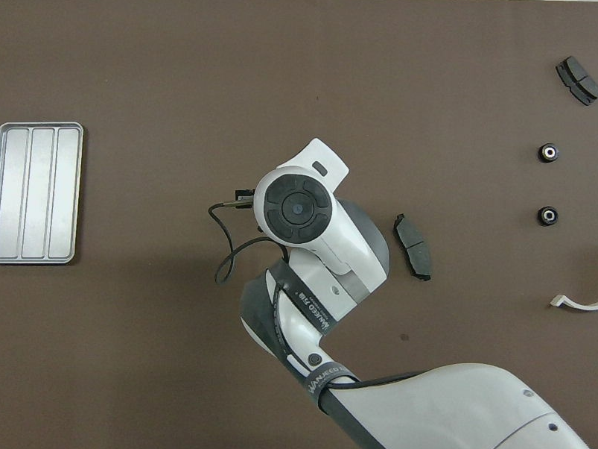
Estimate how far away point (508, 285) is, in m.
0.859
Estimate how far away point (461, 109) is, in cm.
90.4
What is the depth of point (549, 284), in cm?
86.1
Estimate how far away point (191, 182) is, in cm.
88.2
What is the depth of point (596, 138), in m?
0.895
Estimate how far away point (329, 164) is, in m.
0.665
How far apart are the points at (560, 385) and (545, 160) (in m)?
0.377
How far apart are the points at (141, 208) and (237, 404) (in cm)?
36.4
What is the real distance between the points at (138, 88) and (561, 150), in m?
0.750
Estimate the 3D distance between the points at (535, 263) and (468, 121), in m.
0.269
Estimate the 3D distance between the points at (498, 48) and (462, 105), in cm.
12.9
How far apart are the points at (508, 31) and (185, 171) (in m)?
0.633
